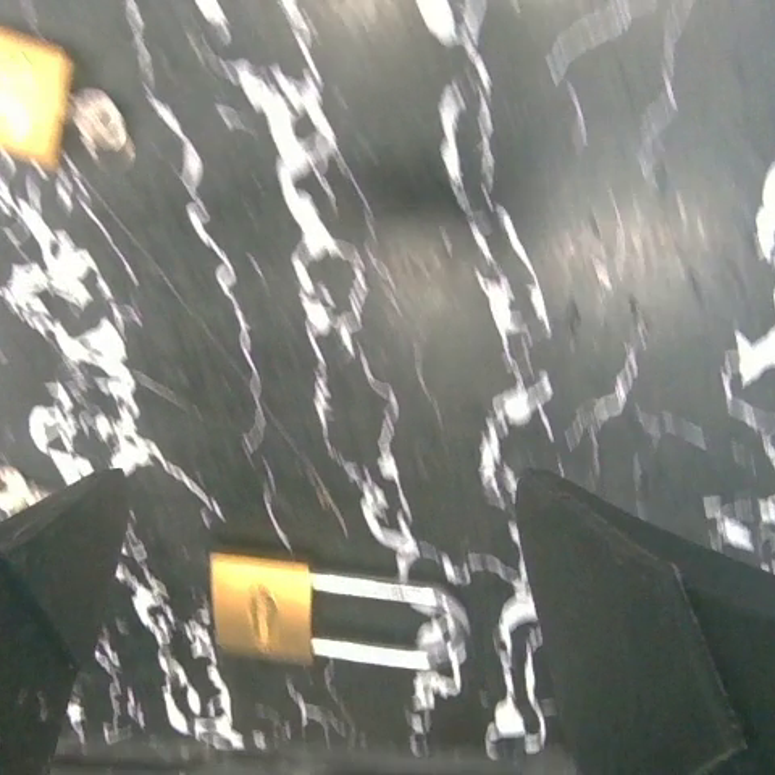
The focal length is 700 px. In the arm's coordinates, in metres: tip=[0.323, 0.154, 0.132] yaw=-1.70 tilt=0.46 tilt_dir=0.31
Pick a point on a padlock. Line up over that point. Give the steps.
Padlock: pixel (265, 590)
Going straight down, the gripper lands at: (371, 300)
Gap right in the image ≈ -0.042 m
Gap up in the image ≈ -0.130 m
Image right, in the arm's axes = (cos(yaw), sin(yaw)) = (cos(-1.70), sin(-1.70)) = (-0.129, -0.992)
Image up, in the arm's axes = (-sin(yaw), cos(yaw)) = (0.992, -0.129)
Move = gap right * image right + gap up * image up = -0.042 * (-0.129, -0.992) + (-0.130) * (0.992, -0.129) = (-0.124, 0.058) m
Target = tip + move = (0.323, 0.154) + (-0.124, 0.058) = (0.199, 0.212) m
Length of the move = sqrt((-0.124)^2 + 0.058^2) = 0.137 m
Lined up to begin with (within 0.02 m)? 0.137 >= 0.02, so no
